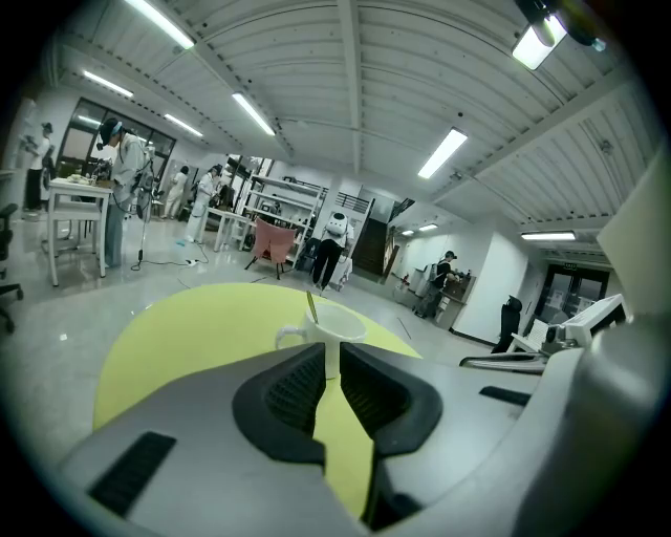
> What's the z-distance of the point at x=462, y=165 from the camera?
211.8 cm
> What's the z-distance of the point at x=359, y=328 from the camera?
24.6 cm
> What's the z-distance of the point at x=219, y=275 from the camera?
197.7 cm
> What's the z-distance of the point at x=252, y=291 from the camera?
42.4 cm
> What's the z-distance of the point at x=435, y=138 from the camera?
188.4 cm
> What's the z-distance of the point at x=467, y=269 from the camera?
337.4 cm
